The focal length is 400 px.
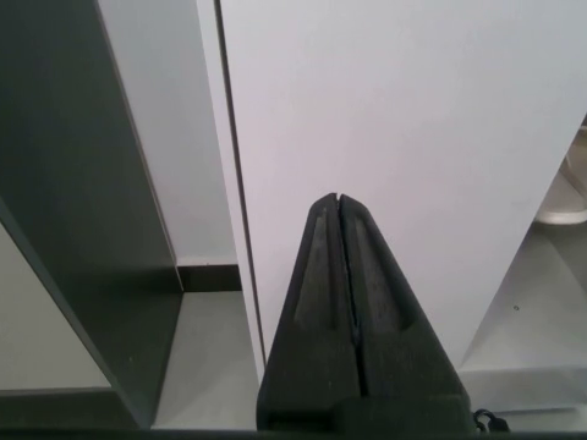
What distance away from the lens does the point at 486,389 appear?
553 mm

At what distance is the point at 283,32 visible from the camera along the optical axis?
0.233 metres

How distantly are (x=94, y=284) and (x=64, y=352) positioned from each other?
84mm

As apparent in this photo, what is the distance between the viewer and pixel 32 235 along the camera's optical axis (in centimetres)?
35.1

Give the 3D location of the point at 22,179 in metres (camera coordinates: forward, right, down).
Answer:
(0.340, -0.226, -0.034)

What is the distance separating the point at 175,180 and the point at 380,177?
1.356ft

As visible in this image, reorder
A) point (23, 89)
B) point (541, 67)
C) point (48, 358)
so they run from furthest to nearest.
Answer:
point (48, 358) > point (23, 89) > point (541, 67)

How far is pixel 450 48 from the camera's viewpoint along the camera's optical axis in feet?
0.791

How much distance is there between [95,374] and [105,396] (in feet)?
0.190

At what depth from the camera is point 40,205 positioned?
0.362m

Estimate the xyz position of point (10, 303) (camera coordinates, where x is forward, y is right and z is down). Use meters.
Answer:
(0.392, -0.274, 0.081)

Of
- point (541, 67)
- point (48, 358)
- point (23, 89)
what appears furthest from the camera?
point (48, 358)

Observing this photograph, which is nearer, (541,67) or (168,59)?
(541,67)

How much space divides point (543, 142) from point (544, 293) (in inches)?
16.03

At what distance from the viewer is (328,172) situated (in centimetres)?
29.9

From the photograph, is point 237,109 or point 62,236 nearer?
point 237,109

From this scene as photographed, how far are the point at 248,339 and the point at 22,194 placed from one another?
46.7 cm

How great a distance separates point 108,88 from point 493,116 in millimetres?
435

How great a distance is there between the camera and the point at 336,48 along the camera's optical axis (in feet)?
0.788

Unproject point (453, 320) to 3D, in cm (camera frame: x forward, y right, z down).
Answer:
(43.5, 17.7, 11.2)

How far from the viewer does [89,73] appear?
45.2 cm

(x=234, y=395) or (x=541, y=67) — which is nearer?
(x=541, y=67)

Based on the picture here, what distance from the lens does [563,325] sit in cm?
55.6
